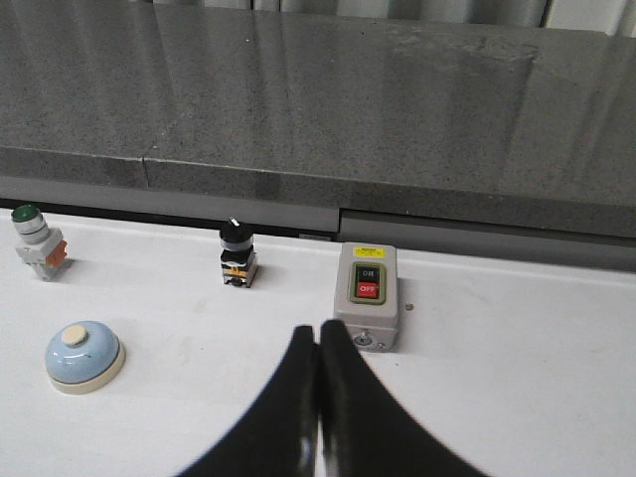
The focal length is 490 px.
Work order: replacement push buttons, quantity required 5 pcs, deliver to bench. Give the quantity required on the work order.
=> 5 pcs
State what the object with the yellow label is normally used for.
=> Turning equipment on and off
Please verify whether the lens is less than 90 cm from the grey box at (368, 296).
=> Yep.
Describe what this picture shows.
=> A dark gripper points over a white surface holding a few small switch-like parts and a round pale blue object, with a dark speckled slab behind them.
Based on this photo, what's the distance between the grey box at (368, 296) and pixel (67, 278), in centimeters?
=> 32.5 cm.
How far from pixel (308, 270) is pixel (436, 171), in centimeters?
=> 18.1 cm.
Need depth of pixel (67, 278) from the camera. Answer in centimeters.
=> 52.9 cm.
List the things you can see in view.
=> There is a grey on/off switch box, a small part with a black top, a small part with a green top, and a round pale blue object with a cream centre on a white surface.
